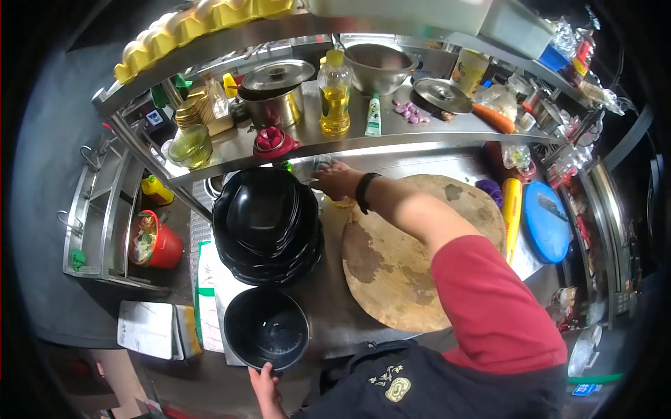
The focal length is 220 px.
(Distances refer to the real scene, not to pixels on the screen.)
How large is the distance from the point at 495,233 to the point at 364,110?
0.52m

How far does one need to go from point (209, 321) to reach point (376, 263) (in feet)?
3.71

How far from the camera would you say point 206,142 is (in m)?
0.42

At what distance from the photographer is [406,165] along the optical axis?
0.82m

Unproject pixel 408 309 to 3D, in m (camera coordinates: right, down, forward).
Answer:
(0.159, 0.226, 0.434)

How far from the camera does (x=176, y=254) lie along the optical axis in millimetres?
1304

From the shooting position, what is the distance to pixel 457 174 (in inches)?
31.87

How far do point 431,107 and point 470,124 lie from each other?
0.448 feet

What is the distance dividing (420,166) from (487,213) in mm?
351

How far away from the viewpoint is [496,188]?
72.6cm

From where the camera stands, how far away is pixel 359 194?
0.42 metres

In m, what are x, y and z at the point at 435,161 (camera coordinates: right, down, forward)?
(0.413, -0.209, 0.840)

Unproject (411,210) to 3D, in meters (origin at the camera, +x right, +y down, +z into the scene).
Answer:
(0.105, -0.001, 0.300)

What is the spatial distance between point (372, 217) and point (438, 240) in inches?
11.21

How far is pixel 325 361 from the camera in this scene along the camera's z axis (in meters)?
0.53

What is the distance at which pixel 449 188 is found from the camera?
57.6cm

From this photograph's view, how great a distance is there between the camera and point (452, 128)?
0.52 metres

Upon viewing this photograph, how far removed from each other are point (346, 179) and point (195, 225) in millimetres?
1682
